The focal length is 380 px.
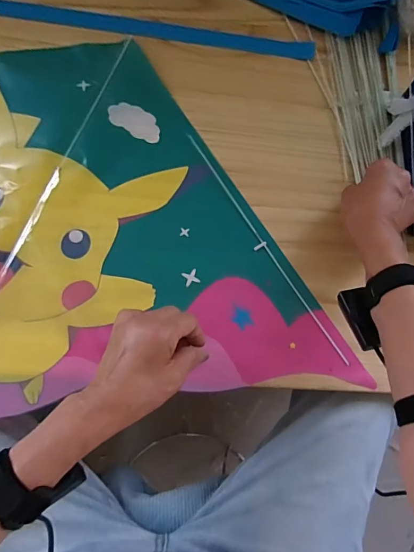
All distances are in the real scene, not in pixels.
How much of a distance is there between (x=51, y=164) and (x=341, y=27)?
0.43 meters

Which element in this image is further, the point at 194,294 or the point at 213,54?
the point at 213,54

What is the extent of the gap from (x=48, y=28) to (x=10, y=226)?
28.1 cm

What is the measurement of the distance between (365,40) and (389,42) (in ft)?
0.11

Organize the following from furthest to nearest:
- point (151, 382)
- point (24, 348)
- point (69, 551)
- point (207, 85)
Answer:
point (207, 85) > point (24, 348) > point (69, 551) > point (151, 382)

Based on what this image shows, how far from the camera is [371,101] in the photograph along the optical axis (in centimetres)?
51.7

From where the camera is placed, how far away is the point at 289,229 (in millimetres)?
508

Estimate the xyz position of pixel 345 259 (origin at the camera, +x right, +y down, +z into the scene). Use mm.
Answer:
(186, -21, 488)

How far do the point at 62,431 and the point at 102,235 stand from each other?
10.28 inches

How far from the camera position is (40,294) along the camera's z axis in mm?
489

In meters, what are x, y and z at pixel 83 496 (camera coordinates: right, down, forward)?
(-0.148, 0.270, 0.465)

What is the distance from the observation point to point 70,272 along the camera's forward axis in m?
0.49

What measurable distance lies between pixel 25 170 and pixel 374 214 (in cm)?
43.4

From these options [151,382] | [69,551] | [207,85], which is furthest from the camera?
[207,85]

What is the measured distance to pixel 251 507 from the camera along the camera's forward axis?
0.43m

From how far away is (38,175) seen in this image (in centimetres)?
52.8

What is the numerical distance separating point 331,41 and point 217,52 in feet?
0.53

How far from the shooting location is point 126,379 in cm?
33.3

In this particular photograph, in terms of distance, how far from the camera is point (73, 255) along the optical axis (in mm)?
502

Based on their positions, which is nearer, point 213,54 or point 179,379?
point 179,379

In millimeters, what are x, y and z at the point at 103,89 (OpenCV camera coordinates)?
(-130, -240, 544)

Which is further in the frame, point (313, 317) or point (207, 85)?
point (207, 85)

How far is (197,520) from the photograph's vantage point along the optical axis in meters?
0.45
